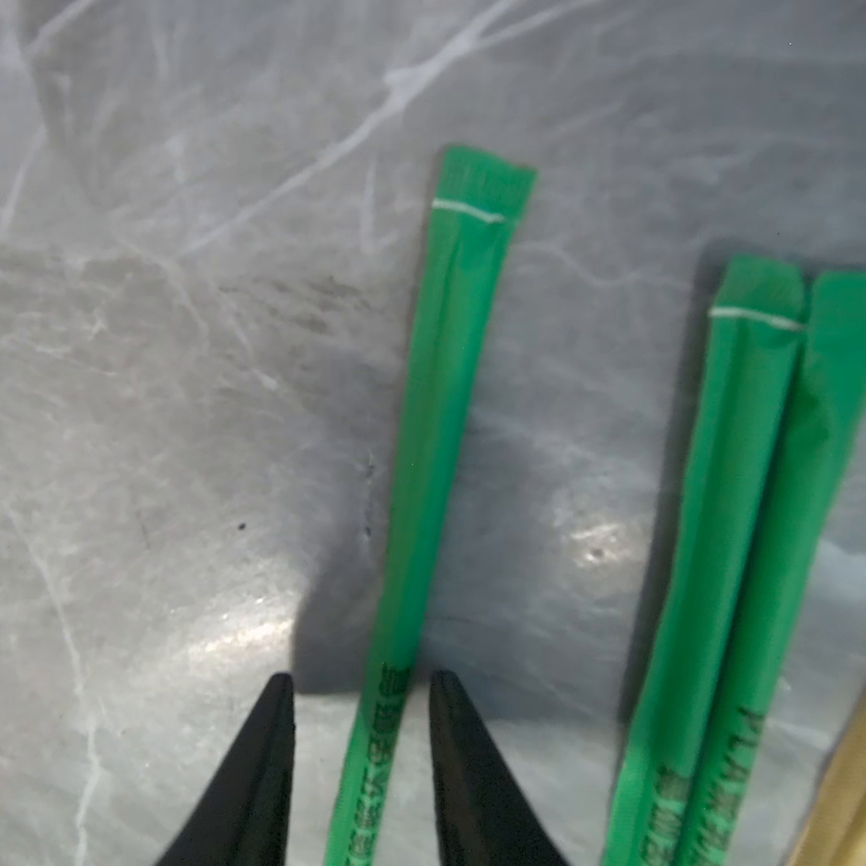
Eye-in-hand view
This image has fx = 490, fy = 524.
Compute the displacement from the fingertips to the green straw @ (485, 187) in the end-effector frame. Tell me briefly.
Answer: 1.8cm to the right, 8.5cm up and 1.9cm forward from the fingertips.
